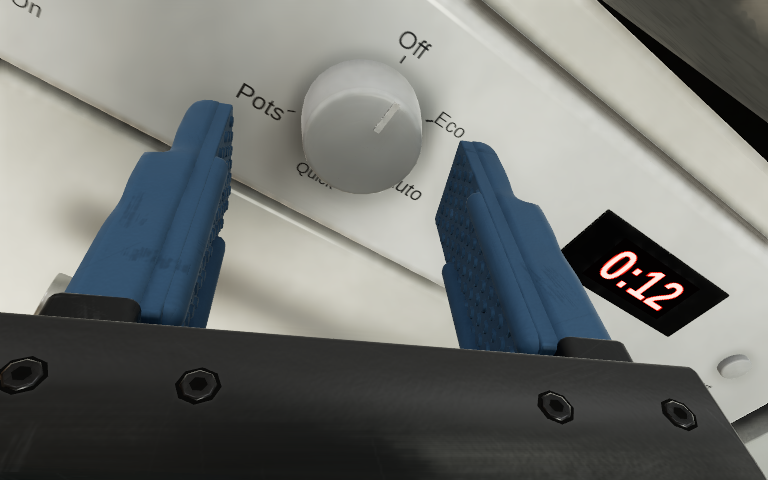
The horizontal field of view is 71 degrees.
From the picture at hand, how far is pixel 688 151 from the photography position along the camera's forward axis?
0.681 ft

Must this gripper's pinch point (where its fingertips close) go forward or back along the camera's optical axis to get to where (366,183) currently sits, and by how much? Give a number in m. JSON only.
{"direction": "forward", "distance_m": 0.024}

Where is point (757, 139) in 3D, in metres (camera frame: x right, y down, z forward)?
(0.283, -0.076, 0.404)

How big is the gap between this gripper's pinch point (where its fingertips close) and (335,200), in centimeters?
5.4

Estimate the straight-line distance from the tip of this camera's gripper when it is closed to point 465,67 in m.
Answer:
0.057

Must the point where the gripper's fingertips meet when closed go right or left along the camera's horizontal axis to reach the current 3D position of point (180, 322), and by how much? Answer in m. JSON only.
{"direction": "left", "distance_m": 0.020}

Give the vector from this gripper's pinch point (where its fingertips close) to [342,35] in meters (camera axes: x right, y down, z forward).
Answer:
(-0.001, -0.043, 0.015)

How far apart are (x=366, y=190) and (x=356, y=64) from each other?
4.0cm

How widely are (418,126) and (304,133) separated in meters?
0.035

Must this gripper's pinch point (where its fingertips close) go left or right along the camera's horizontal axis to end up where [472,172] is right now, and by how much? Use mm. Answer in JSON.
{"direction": "right", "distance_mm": 34}

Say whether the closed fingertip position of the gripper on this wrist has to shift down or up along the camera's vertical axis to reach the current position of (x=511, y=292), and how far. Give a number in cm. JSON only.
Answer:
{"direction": "down", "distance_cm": 3.1}

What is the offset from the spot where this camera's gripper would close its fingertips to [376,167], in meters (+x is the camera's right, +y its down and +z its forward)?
(0.009, -0.002, 0.020)

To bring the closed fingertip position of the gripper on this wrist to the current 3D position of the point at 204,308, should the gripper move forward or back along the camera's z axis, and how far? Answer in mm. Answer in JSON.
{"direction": "back", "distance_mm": 40}

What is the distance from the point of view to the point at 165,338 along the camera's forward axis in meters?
0.063

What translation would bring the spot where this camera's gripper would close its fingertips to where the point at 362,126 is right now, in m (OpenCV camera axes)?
(0.005, -0.014, 0.011)

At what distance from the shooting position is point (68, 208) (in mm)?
205

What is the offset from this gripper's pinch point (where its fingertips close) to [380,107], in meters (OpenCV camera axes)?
(0.011, -0.018, 0.007)

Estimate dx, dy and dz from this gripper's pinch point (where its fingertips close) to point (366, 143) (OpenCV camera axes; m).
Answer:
(0.006, -0.009, 0.014)

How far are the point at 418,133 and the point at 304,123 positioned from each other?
3.5 cm

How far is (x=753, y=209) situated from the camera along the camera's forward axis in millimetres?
228
